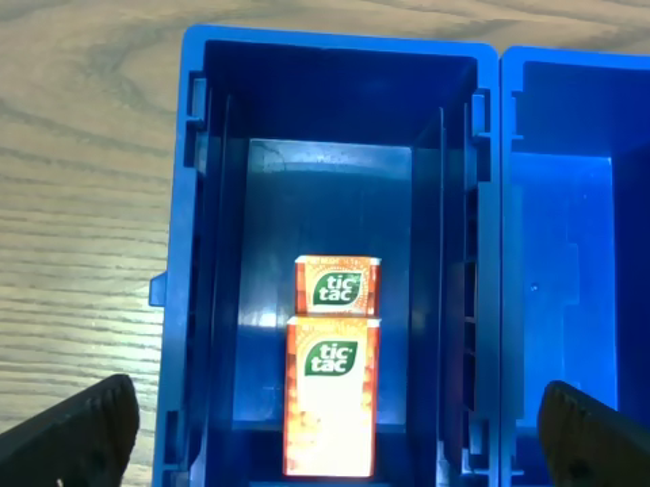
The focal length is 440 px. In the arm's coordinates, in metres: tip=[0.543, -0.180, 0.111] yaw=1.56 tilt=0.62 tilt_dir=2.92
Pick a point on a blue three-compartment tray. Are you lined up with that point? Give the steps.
Blue three-compartment tray: pixel (545, 176)
Going straight down, the gripper lands at: (316, 368)
Error right in the image ≈ 0.112 m
Error up in the image ≈ 0.086 m
Image right, in the arm's axes = (cos(yaw), sin(yaw)) = (cos(1.56), sin(1.56)) = (0.011, 1.000)
Image up, in the arm's axes = (-sin(yaw), cos(yaw)) = (-1.000, 0.011)
Move = error right * image right + error up * image up = 0.112 * (0.011, 1.000) + 0.086 * (-1.000, 0.011) = (-0.085, 0.113) m
Goal = tip + move = (0.543, -0.180) + (-0.085, 0.113) = (0.458, -0.067) m
Distance to move = sqrt((-0.085)^2 + 0.113^2) = 0.141 m
Lined up (within 0.02 m)? 0.141 >= 0.02, so no
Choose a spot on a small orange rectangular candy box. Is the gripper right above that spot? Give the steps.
Small orange rectangular candy box: pixel (331, 387)
Going straight down, the gripper lands at: (316, 368)
Error right in the image ≈ 0.006 m
Error up in the image ≈ -0.007 m
Image right, in the arm's axes = (cos(yaw), sin(yaw)) = (cos(1.56), sin(1.56)) = (0.011, 1.000)
Image up, in the arm's axes = (-sin(yaw), cos(yaw)) = (-1.000, 0.011)
Move = error right * image right + error up * image up = 0.006 * (0.011, 1.000) + (-0.007) * (-1.000, 0.011) = (0.007, 0.006) m
Goal = tip + move = (0.543, -0.180) + (0.007, 0.006) = (0.550, -0.174) m
Distance to move = sqrt(0.007^2 + 0.006^2) = 0.009 m
Lined up (within 0.02 m)? 0.009 < 0.02, so yes
